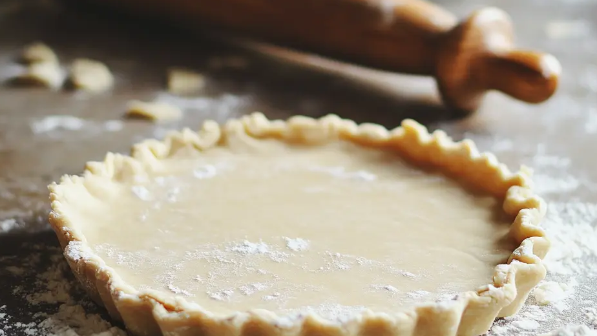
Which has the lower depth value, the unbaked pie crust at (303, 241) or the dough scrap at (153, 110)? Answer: unbaked pie crust
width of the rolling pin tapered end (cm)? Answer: 4.9
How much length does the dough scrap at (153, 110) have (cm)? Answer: 2.8
